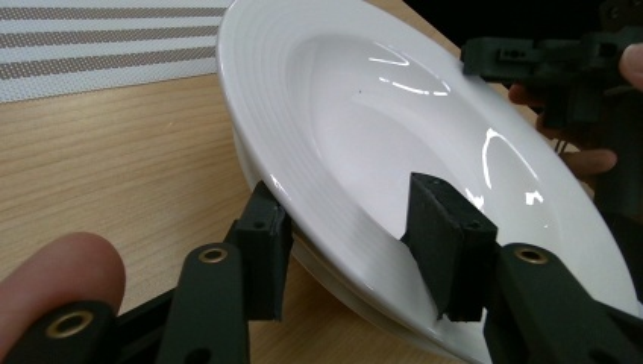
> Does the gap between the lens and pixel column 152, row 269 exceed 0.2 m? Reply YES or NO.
NO
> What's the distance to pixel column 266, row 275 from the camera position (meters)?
About 0.074 m
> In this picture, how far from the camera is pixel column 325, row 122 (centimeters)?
About 16.9 cm
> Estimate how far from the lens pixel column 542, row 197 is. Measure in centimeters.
About 18.8 cm
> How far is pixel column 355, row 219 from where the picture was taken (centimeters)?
About 9.2 cm
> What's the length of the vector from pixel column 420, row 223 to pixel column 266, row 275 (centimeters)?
About 4.3 cm
